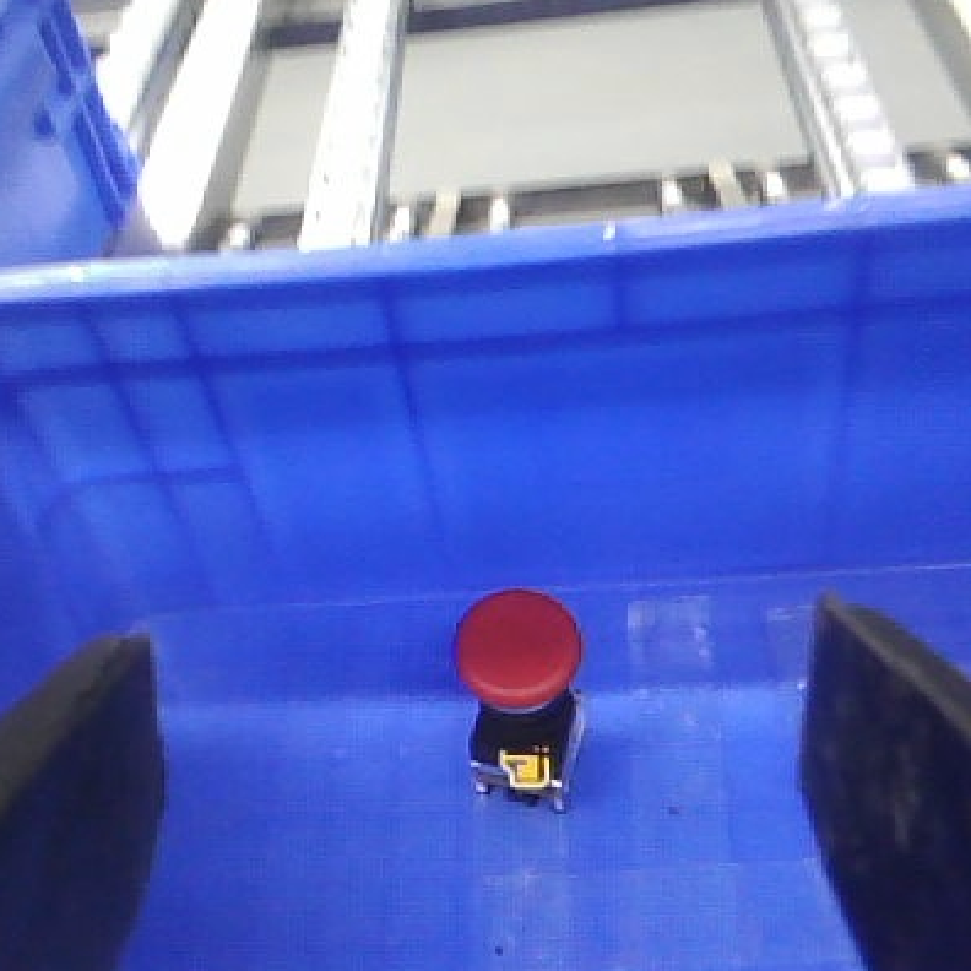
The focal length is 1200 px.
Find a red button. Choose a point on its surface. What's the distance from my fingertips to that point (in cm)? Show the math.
Where the fingertips would meet: at (486, 710), depth ~ 11.7 cm
Red button: at (521, 646), depth ~ 36.0 cm
Ahead = object depth - fingertip depth = 36.0 - 11.7 = 24.3 cm
Right of the fingertips ~ 1.7 cm
Down from the fingertips ~ 4.8 cm
Straight-line distance = sqrt(ahead**2 + right**2 + down**2) = sqrt(24.3**2 + 1.7**2 + 4.8**2) = 24.8 cm
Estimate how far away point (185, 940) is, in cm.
38.4
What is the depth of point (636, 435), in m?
0.400
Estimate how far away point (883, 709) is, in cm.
9.6
